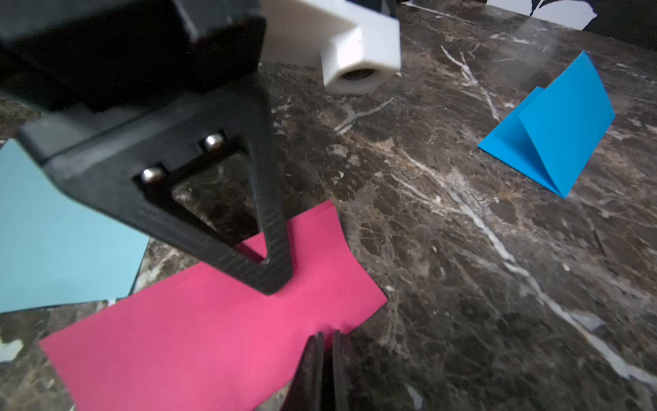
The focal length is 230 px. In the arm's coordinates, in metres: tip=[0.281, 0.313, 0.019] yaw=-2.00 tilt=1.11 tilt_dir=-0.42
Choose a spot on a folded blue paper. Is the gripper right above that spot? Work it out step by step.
Folded blue paper: pixel (555, 131)
Where the gripper would land: (326, 346)
Offset right in the picture ≈ 0.149 m
Offset up in the picture ≈ 0.114 m
Picture right, in the arm's axes = (cos(yaw), sin(yaw)) = (cos(-2.00), sin(-2.00)) = (-0.416, -0.909)
Picture up, in the arm's axes = (-sin(yaw), cos(yaw)) = (0.909, -0.416)
Move = offset right × picture right + offset up × picture up = 0.149 × (-0.416, -0.909) + 0.114 × (0.909, -0.416) = (0.042, -0.183) m
New position = tip + move = (0.281, 0.313) + (0.042, -0.183) = (0.323, 0.130) m
Distance to move = √(0.042² + (-0.183)²) = 0.188 m
Lined up (within 0.02 m)? 0.188 ≥ 0.02, so no
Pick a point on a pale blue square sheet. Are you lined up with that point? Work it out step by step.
Pale blue square sheet: pixel (53, 231)
Where the gripper would land: (326, 346)
Offset right in the picture ≈ -0.155 m
Offset up in the picture ≈ 0.051 m
Picture right, in the arm's axes = (cos(yaw), sin(yaw)) = (cos(-2.00), sin(-2.00)) = (-0.416, -0.909)
Picture up, in the arm's axes = (-sin(yaw), cos(yaw)) = (0.909, -0.416)
Move = offset right × picture right + offset up × picture up = -0.155 × (-0.416, -0.909) + 0.051 × (0.909, -0.416) = (0.111, 0.120) m
New position = tip + move = (0.281, 0.313) + (0.111, 0.120) = (0.392, 0.433) m
Distance to move = √(0.111² + 0.120²) = 0.163 m
Lined up (within 0.02 m)? 0.163 ≥ 0.02, so no
